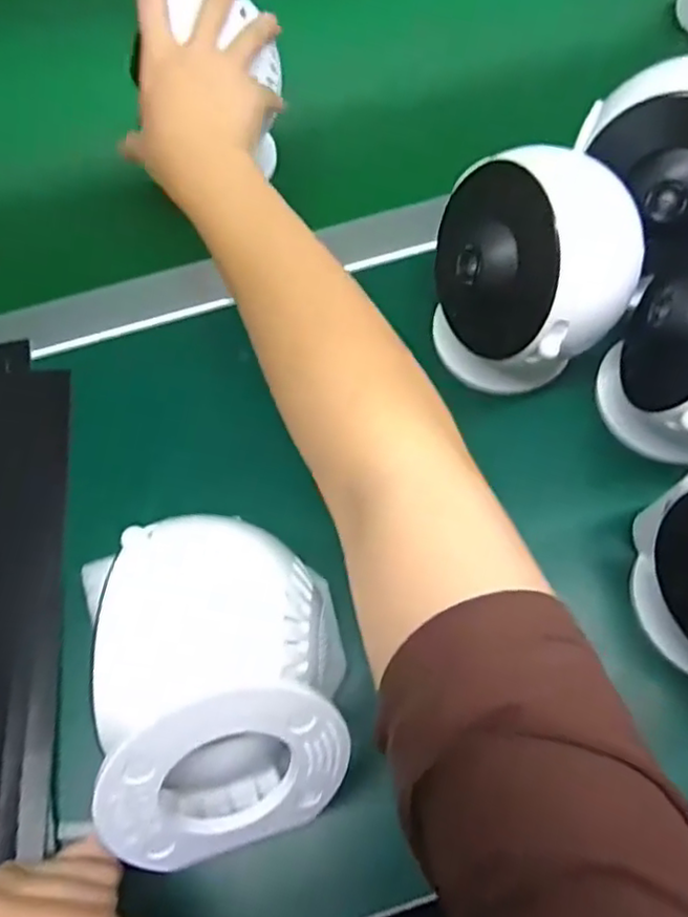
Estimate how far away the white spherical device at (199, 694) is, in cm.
25.4
